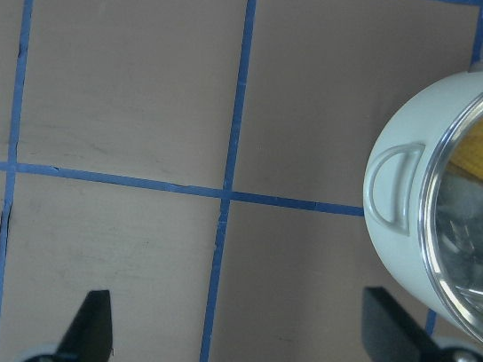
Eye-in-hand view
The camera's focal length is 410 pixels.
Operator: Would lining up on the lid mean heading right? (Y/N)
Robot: Y.
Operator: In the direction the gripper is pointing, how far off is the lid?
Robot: 9.5 in.
